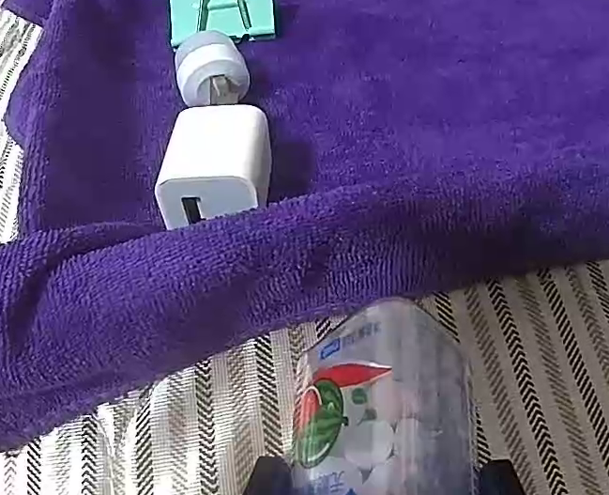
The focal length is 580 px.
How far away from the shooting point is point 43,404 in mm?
121

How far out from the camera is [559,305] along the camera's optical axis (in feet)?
0.476

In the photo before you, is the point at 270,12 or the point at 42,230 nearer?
the point at 42,230

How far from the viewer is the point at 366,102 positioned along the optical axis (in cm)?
19.3

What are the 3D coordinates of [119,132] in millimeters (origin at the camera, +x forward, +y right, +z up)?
(180, -61, 38)

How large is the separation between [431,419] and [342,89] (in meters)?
0.133

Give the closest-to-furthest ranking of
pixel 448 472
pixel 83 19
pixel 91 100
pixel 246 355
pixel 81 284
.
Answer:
pixel 448 472 → pixel 81 284 → pixel 246 355 → pixel 91 100 → pixel 83 19

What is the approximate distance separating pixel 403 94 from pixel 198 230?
0.353 ft

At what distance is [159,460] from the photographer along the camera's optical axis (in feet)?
0.414

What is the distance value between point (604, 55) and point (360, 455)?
8.14 inches

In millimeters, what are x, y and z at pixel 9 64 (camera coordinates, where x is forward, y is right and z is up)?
(243, -143, 91)

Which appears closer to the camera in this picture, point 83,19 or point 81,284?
point 81,284

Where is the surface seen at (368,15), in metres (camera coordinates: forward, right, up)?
(0.229, 0.024, 0.099)

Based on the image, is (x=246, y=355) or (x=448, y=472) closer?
(x=448, y=472)

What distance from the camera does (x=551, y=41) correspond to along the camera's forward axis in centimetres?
21.8

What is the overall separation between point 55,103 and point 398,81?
4.58 inches

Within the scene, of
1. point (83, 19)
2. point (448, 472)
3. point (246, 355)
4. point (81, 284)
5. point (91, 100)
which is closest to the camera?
point (448, 472)

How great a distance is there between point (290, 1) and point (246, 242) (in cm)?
16.2

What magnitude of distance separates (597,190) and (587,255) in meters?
0.025

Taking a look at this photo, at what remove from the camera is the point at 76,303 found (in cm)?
11.2

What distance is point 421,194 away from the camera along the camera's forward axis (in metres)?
0.124

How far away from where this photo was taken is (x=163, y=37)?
22.5 centimetres

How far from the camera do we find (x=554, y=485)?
0.379 feet
